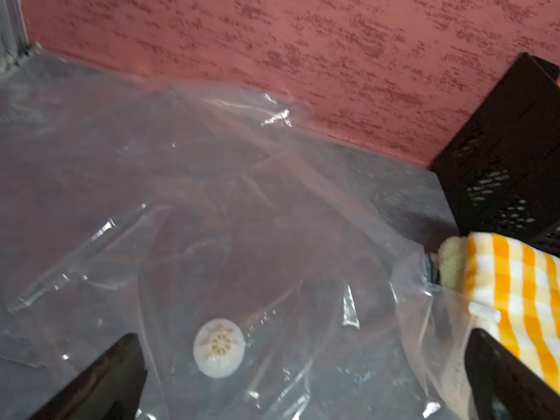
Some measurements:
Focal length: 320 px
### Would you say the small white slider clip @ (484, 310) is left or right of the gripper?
right

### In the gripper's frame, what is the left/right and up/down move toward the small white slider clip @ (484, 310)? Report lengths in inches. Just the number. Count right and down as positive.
[8.4, 9.0]

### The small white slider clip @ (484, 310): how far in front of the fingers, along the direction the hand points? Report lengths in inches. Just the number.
8.1

